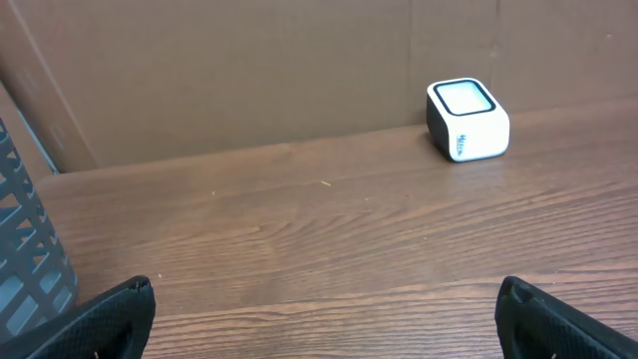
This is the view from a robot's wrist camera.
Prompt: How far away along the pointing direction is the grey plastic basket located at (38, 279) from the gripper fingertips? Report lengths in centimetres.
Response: 11.8 centimeters

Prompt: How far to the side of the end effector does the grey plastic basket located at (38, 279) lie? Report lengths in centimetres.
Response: 21.8 centimeters to the left

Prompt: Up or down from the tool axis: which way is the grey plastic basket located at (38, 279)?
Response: down

